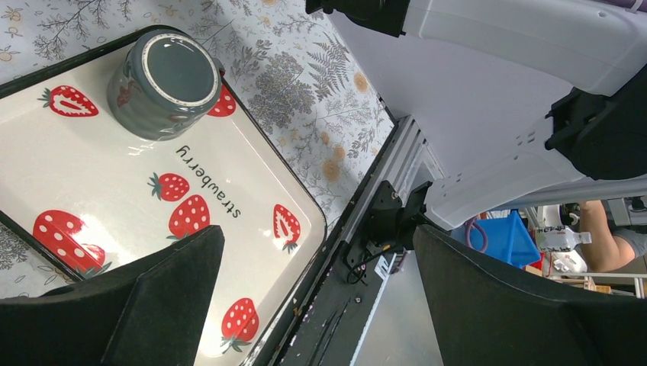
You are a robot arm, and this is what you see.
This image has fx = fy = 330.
Question: the camera and the surface at (197, 219) more than 0.3 metres apart?
Answer: Yep

Question: Assess if the surface at (141, 298) is at a larger distance from the camera than the surface at (576, 187).
Answer: Nope

Question: Please tell me the depth of the surface at (457, 24) as seen from the camera. Use m.
Answer: 0.273

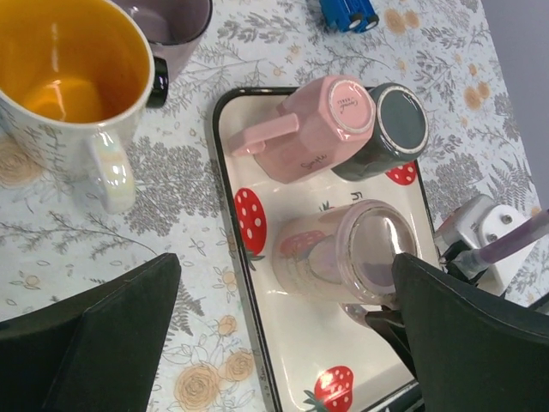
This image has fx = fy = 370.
Question: the camera and the surface at (338, 289) more than 0.1 metres apart?
Answer: Yep

Question: Assess if the surface at (15, 162) is at a larger distance from the camera than the surface at (106, 396).
Answer: Yep

Question: Please tell me the depth of the surface at (200, 372) as seen from the camera. Use m.
Answer: 0.328

